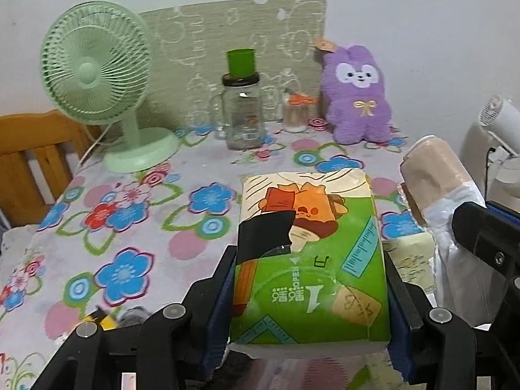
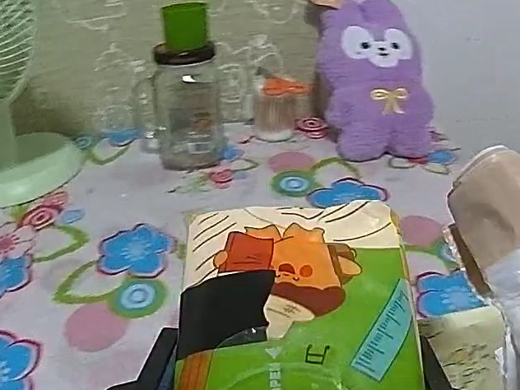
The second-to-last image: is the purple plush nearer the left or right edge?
right

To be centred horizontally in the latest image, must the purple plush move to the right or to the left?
left

